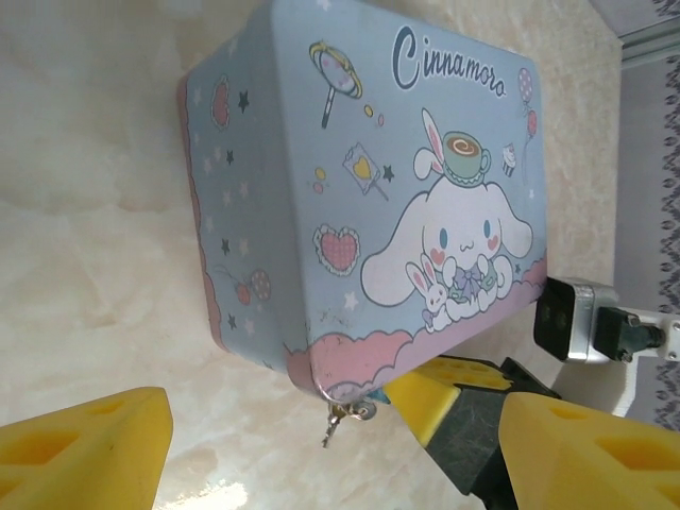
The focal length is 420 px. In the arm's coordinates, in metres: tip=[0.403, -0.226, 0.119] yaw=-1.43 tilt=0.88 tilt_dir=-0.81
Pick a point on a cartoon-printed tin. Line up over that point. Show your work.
Cartoon-printed tin: at (364, 140)
Spot straight below the gripper: (158, 344)
Offset right in the picture ≈ 0.036 m
Offset up in the picture ≈ 0.074 m
Picture right, in the arm's axes = (cos(yaw), sin(yaw)) = (cos(-1.43), sin(-1.43)) = (0.140, -0.990)
Picture up, in the arm's axes = (-sin(yaw), cos(yaw)) = (0.990, 0.140)
Move = offset right · picture right + offset up · picture up = 0.036 · (0.140, -0.990) + 0.074 · (0.990, 0.140) = (0.078, -0.025) m
Goal = tip + move = (0.403, -0.226) + (0.078, -0.025) = (0.481, -0.251) m
Distance to move = √(0.078² + (-0.025)²) = 0.082 m
Already lined up (within 0.02 m)? 0.082 ≥ 0.02, so no
